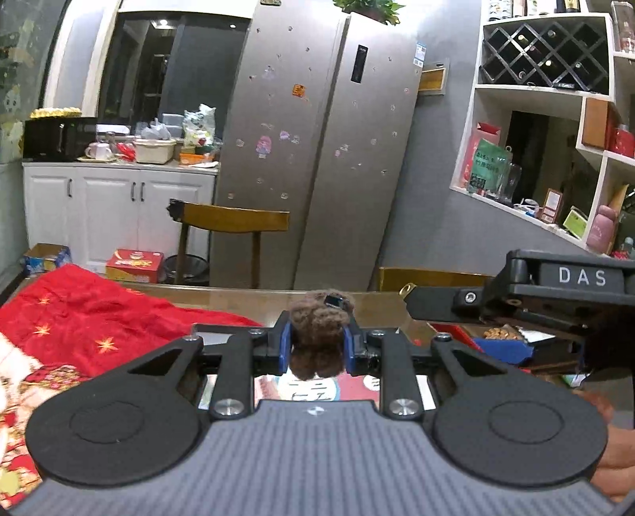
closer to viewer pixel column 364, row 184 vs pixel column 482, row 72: Pixel column 482, row 72.
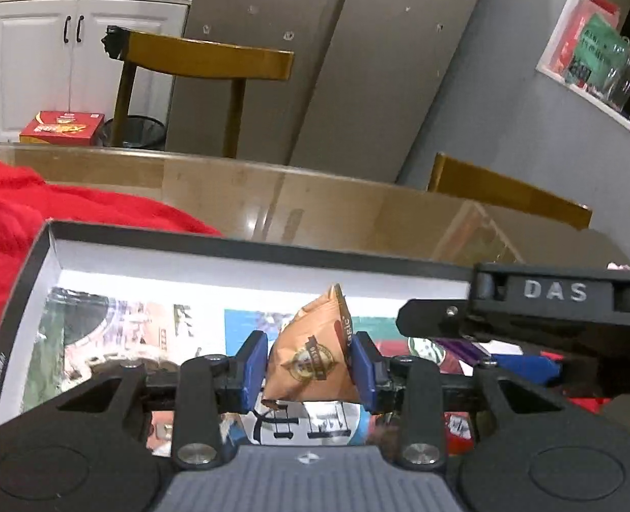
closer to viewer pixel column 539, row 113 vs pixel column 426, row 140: Pixel column 539, row 113.
